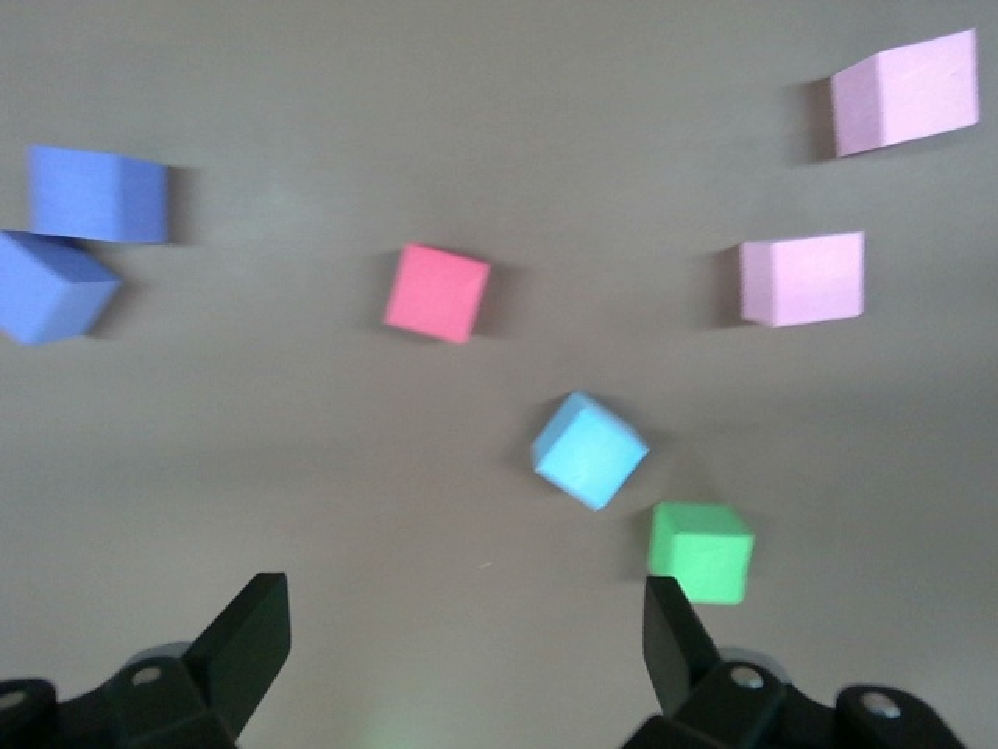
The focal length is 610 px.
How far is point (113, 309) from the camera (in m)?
0.496
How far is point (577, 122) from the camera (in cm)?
46.4
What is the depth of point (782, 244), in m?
0.425
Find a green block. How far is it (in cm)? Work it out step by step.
Location: (700, 554)
Endpoints: (647, 547), (750, 557)
Span in pixels = √((750 − 647)² + (557 − 547)²) = 103 px
Physical span ≈ 8.8 cm
Distance from the camera = focal length × physical span ÷ span in pixels = 610 × 8.8 ÷ 103 = 52.1 cm
